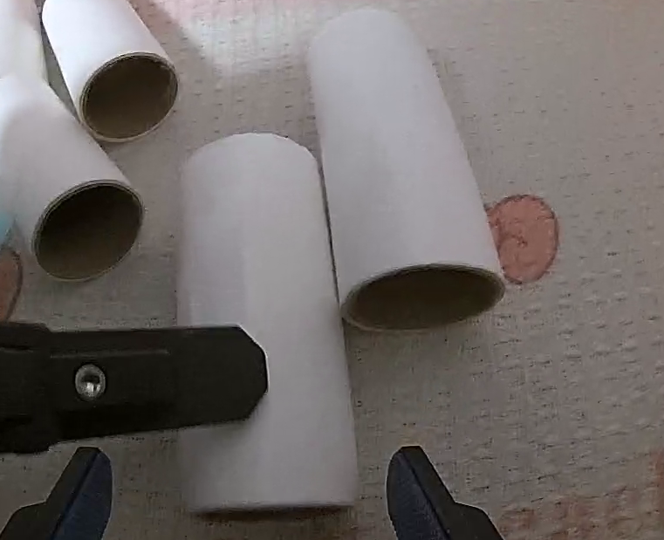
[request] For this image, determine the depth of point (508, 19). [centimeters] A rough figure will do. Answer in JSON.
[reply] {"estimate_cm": 21}
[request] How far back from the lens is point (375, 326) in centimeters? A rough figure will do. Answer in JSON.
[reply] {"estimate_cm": 15}
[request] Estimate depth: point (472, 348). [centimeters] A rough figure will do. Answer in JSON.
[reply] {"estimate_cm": 15}
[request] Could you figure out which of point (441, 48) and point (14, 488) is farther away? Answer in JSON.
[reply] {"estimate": "point (441, 48)"}
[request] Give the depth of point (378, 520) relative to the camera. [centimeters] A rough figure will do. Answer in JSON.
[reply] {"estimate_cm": 13}
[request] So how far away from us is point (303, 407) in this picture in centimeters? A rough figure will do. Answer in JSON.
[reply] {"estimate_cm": 12}
